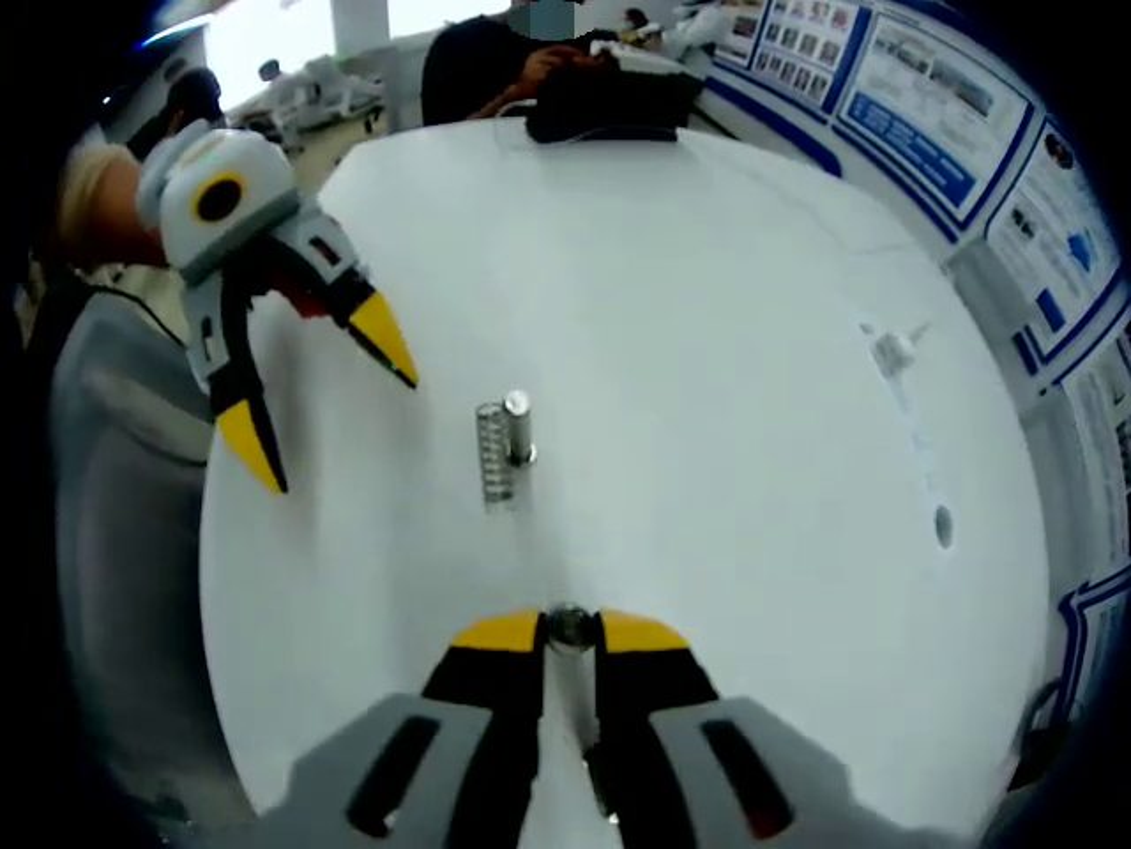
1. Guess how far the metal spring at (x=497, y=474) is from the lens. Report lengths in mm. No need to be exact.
~191 millimetres.
